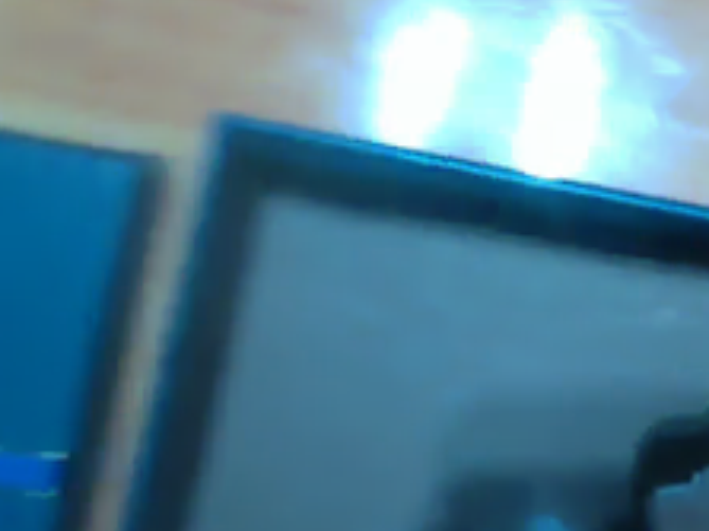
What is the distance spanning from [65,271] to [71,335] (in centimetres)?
1.4

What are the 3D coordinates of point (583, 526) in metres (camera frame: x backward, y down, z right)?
(-0.357, 0.065, 0.057)

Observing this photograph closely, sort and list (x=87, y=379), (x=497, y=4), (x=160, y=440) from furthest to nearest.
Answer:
(x=497, y=4) > (x=87, y=379) > (x=160, y=440)

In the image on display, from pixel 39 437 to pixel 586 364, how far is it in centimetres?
12.9

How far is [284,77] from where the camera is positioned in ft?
1.209

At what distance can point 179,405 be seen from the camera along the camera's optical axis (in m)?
0.326

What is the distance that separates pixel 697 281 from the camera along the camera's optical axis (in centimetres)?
35.2

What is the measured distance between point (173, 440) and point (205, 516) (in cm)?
4.5

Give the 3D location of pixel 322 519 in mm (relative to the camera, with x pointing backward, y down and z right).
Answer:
(-364, 63, -7)

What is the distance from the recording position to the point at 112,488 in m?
0.368

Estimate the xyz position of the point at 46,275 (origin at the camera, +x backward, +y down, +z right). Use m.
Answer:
(-0.340, 0.002, -0.069)

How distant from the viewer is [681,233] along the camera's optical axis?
1.058ft

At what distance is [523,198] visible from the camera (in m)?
0.319

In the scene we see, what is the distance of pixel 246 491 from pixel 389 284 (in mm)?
61

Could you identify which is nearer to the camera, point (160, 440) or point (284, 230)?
point (160, 440)

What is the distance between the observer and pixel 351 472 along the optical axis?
36.3cm

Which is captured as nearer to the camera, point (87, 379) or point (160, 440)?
point (160, 440)

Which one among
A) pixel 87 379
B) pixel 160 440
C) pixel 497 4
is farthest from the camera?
pixel 497 4

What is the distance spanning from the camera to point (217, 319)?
0.349m

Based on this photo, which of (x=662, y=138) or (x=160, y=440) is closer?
(x=160, y=440)

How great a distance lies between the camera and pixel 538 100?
14.21 inches

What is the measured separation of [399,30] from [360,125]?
0.026m
